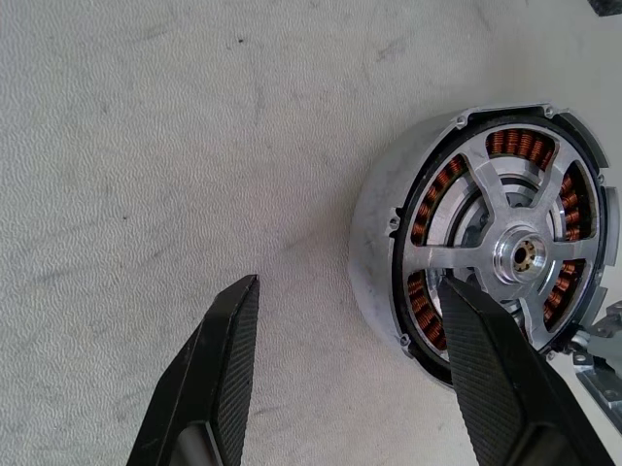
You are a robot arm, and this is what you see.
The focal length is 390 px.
the spoked rotor seen at (515,256) depth: 0.126 m
point (613,338) camera depth: 0.128 m
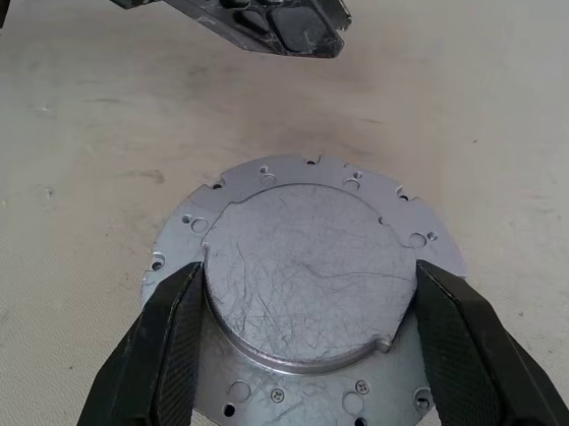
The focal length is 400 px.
the motor housing seen at (309,309) depth: 0.095 m
the lid seen at (308,283) camera depth: 0.099 m
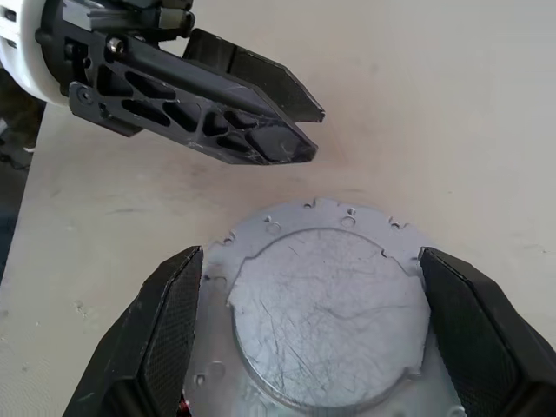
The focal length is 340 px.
point (383,374) depth: 0.082 m
the lid seen at (327,321) camera depth: 0.090 m
